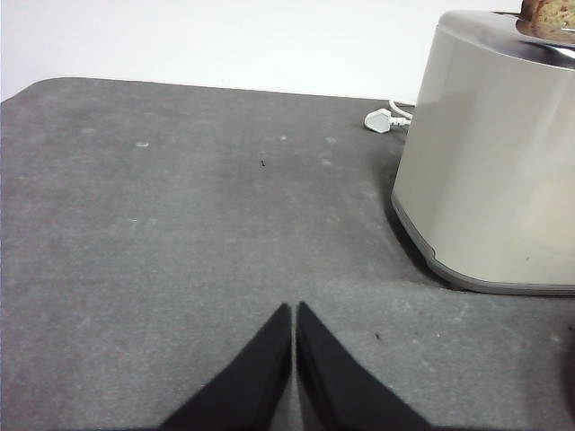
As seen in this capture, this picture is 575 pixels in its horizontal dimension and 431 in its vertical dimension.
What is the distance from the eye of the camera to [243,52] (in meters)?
0.685

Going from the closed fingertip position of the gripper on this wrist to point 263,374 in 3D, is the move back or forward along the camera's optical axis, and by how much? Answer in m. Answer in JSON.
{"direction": "back", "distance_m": 0.042}

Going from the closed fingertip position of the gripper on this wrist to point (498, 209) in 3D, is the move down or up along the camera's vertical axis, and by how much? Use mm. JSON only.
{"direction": "up", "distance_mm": 34}

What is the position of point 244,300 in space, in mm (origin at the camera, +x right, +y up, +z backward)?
(-35, -60, -291)

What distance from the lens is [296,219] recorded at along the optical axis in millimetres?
385

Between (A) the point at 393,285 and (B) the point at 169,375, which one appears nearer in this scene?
(B) the point at 169,375

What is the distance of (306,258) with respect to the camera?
1.108ft

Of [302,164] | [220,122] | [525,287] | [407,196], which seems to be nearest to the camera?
[525,287]

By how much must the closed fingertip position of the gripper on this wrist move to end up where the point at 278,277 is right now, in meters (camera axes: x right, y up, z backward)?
(-0.013, -0.018, -0.191)

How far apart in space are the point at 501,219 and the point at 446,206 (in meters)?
0.039

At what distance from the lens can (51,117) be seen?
1.744ft

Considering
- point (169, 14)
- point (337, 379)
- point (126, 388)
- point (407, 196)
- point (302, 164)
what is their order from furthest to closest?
1. point (169, 14)
2. point (302, 164)
3. point (407, 196)
4. point (126, 388)
5. point (337, 379)

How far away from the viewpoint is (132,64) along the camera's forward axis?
0.677 meters

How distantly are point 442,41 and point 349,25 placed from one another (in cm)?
42.9

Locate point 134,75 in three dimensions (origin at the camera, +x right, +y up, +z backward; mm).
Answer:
(-268, 235, -686)

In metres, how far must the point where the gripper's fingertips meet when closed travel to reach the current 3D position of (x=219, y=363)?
0.144

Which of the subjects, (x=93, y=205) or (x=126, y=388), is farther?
(x=93, y=205)

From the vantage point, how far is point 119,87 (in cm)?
65.6

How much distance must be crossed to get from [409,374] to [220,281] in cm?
14.5

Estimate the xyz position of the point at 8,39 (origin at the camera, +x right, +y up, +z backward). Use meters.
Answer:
(-0.447, 0.277, -0.636)

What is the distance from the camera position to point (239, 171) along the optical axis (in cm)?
45.6

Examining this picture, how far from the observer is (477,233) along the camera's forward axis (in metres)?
0.283

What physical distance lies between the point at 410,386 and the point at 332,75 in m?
0.590

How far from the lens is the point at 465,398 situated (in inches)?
9.55

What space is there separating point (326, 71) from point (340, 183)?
338 mm

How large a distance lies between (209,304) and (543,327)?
0.788 ft
